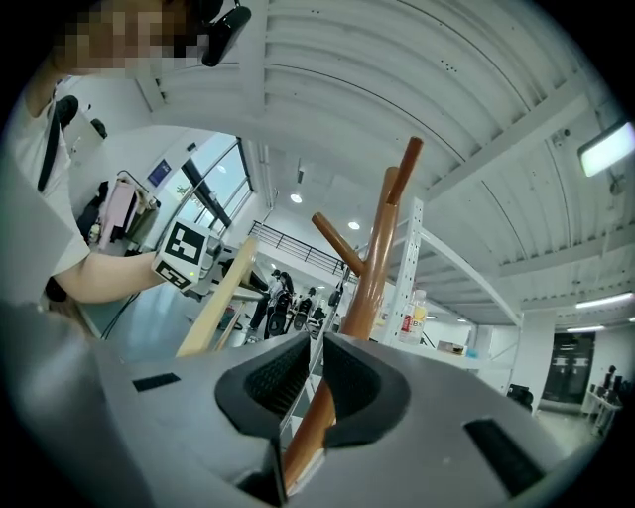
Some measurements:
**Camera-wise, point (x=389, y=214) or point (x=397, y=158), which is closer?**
point (x=389, y=214)

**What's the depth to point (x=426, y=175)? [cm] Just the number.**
112.2

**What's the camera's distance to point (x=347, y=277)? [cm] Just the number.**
96.9

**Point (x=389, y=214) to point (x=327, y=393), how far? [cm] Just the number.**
21.8

